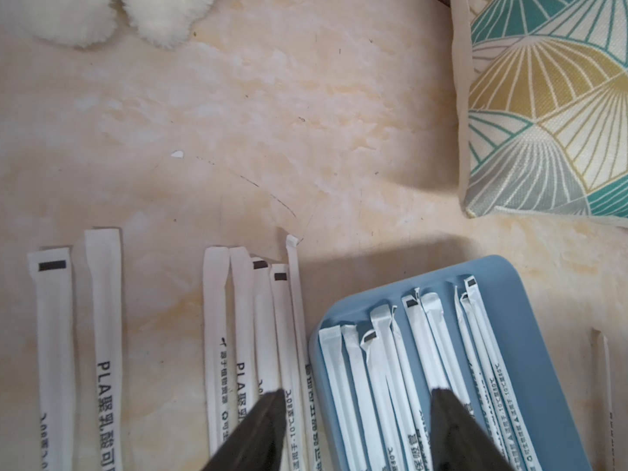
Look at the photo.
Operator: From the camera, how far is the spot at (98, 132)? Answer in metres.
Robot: 0.20m.
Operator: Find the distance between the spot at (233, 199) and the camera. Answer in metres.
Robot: 0.21m.
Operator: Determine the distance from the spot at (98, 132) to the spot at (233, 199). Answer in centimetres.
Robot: 9cm.
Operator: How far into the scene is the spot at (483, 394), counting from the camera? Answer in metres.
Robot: 0.22m.
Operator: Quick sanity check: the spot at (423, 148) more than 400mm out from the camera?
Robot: No.
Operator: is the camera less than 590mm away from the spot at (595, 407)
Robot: Yes.
